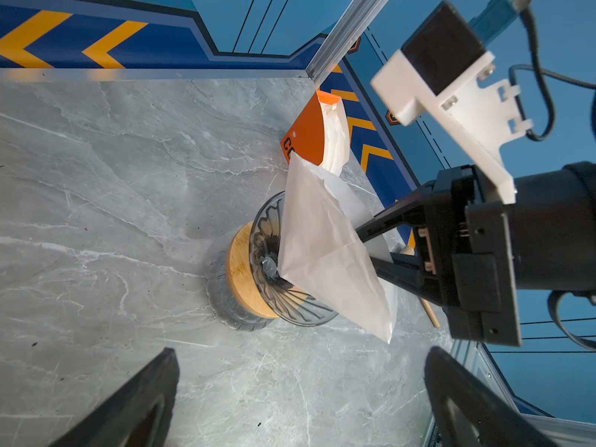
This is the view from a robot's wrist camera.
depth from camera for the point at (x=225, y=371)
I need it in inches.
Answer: 12.0
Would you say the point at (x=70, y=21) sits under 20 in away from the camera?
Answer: yes
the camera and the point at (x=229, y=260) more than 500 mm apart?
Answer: no
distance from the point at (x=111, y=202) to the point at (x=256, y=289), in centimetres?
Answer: 20.2
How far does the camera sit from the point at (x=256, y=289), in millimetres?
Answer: 246
